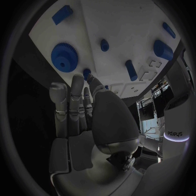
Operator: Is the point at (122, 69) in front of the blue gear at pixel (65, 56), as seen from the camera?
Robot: no
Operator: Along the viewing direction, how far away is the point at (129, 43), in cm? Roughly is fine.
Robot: 7 cm
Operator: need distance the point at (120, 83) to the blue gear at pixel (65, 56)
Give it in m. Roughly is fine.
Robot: 0.20 m
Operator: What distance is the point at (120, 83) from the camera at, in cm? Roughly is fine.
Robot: 20 cm
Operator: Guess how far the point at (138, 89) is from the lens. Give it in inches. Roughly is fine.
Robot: 9 in
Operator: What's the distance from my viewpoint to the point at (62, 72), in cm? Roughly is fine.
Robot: 13 cm
